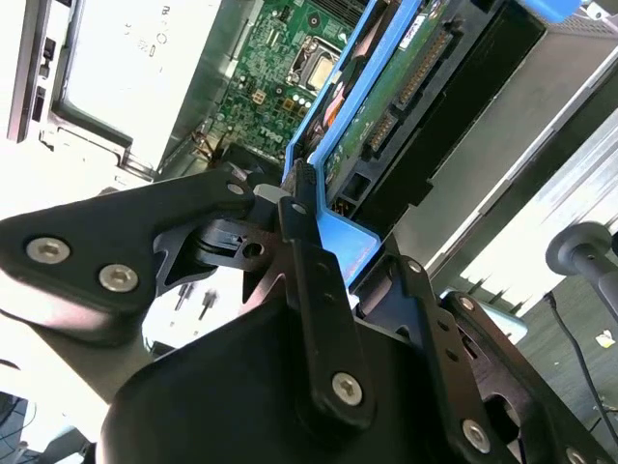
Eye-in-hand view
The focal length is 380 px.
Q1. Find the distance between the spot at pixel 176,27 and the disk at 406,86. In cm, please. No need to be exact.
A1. 19

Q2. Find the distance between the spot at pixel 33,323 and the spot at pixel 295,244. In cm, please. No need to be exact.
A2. 6

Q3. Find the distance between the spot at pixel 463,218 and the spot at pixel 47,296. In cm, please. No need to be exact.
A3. 30

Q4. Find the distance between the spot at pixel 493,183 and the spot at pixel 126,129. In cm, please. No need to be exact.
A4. 28

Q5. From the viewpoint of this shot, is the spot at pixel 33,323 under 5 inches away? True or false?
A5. True

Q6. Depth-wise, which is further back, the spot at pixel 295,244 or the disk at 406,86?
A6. disk at 406,86

